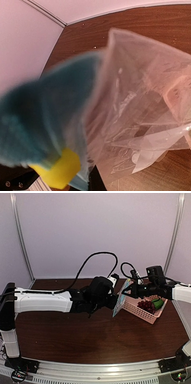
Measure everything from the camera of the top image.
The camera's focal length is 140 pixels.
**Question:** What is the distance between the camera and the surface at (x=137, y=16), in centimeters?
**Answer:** ~38 cm

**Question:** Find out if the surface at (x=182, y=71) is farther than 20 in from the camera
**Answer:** no

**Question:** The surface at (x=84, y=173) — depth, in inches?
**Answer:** ~3 in

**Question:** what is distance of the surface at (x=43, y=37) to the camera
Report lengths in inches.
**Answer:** ~28 in

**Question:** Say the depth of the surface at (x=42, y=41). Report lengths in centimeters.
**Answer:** ~72 cm

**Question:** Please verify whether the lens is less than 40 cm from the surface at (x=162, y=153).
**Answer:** yes

